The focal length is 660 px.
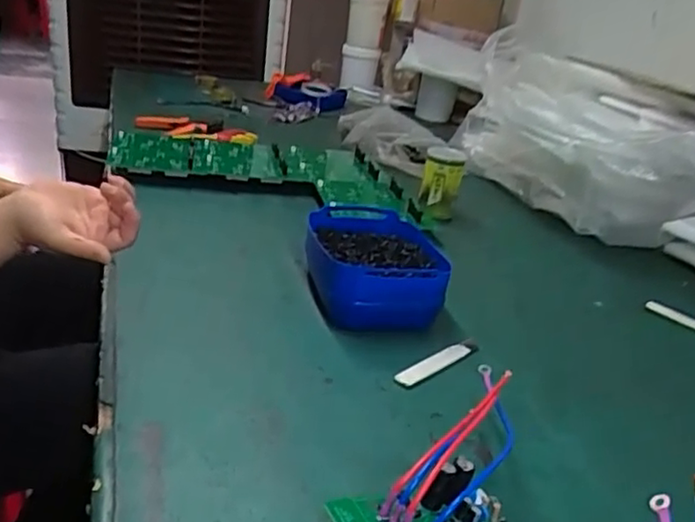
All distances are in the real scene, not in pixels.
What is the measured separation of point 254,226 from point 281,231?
0.165ft

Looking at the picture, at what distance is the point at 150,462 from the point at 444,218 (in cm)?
72.9

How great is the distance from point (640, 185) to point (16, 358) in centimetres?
87.8

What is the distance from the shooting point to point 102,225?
0.62m

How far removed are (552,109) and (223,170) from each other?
1.929 feet

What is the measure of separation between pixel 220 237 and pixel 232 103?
76.6 centimetres

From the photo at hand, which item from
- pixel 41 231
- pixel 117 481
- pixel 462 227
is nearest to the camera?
pixel 117 481

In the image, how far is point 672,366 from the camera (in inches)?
32.85

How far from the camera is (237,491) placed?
0.52 meters

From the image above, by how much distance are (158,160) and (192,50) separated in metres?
1.23

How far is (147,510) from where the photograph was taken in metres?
0.48

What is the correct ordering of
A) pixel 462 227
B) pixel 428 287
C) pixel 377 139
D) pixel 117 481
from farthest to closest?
pixel 377 139
pixel 462 227
pixel 428 287
pixel 117 481

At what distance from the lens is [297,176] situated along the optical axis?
1.16m

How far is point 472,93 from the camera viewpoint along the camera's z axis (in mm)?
1703

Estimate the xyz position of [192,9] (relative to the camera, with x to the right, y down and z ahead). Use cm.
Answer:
(-50.6, -81.7, 217.0)

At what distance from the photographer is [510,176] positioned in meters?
1.30

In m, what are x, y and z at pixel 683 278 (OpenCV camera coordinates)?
(0.521, 0.028, 1.043)

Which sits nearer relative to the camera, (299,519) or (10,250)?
(299,519)

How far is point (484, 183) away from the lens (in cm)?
132.5

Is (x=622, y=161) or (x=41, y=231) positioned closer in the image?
(x=41, y=231)

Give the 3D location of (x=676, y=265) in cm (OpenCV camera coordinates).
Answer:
(53.4, 0.8, 109.0)

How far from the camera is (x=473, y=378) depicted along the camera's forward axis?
0.68 meters

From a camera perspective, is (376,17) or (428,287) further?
(376,17)
